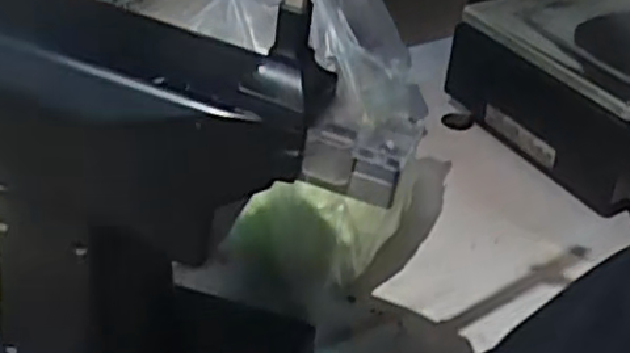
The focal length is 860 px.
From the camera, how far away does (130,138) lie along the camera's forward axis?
0.509 meters

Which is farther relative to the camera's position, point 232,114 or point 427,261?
point 427,261

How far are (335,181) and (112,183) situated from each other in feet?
0.451

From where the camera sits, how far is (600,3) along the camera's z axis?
1.085m

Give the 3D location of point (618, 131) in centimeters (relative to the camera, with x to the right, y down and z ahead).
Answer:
(32.6, -4.8, 91.5)

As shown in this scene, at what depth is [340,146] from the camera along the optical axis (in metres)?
0.484

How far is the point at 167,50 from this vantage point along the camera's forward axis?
1.716 ft

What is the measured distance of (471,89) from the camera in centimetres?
107.0

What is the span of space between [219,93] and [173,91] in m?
0.027

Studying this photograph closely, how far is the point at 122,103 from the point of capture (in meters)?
0.503

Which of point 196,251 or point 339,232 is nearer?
point 196,251

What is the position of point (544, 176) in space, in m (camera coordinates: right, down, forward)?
(0.275, 0.000, 1.030)

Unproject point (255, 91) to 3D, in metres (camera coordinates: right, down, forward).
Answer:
(-0.034, -0.048, 0.485)

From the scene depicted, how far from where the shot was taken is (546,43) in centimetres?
98.7

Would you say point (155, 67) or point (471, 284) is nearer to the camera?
point (155, 67)

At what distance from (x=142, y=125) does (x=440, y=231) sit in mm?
509

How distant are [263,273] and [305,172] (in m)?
0.338

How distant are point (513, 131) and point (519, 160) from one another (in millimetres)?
37

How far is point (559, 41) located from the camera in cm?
100.2

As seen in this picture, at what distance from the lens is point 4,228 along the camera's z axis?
1.956ft

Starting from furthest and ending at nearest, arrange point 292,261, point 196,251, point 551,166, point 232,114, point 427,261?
point 551,166, point 427,261, point 292,261, point 196,251, point 232,114

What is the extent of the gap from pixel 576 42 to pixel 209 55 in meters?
0.611

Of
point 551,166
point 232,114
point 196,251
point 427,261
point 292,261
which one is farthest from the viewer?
point 551,166
